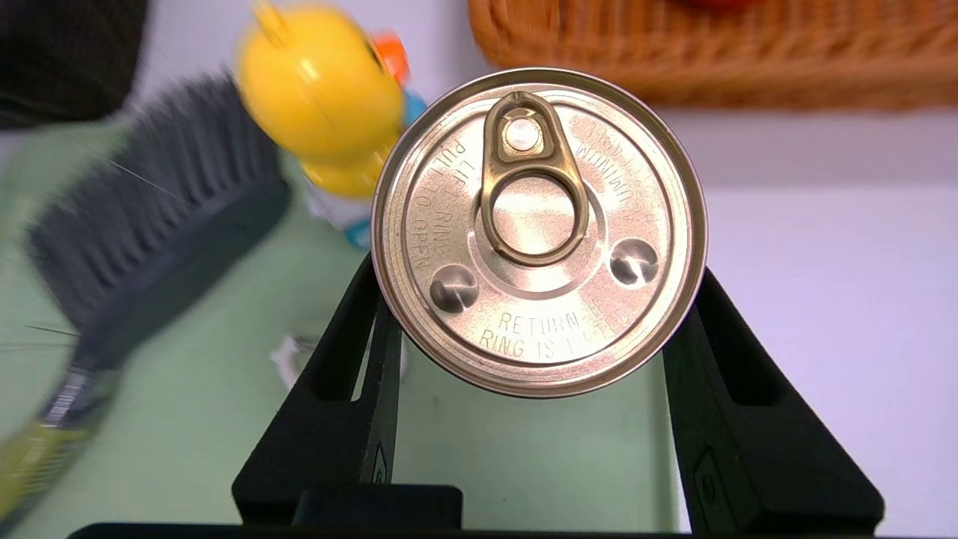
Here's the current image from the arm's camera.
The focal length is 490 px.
Give me the width of the gold-lidded tin can at <540, 230>, please.
2.8 inches
which one closer to camera, the gold-lidded tin can at <540, 230> or the orange wicker basket at <793, 53>?
The gold-lidded tin can
